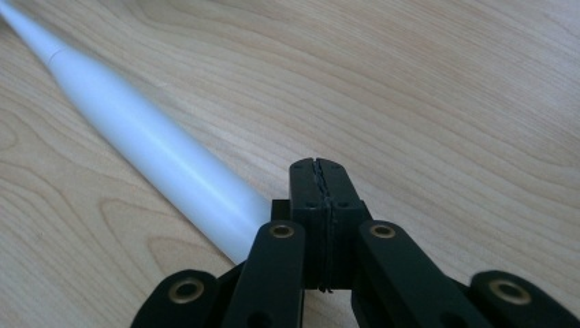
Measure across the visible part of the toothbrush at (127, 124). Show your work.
Actual size ≈ 2.5 cm
Edge pixels: (109, 143), (148, 103)
Size in pixels = √((148 − 109)² + (143 − 103)²) = 56 px
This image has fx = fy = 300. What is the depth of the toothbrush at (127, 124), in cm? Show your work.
Depth = focal length × actual size / size in pixels = 300 × 2.5 / 56 = 13.4 cm
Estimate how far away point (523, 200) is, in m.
0.133
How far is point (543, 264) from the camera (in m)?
0.122
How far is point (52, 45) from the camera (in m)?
0.152
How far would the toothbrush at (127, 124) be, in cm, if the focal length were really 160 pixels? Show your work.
Depth = focal length × actual size / size in pixels = 160 × 2.5 / 56 = 7.1 cm
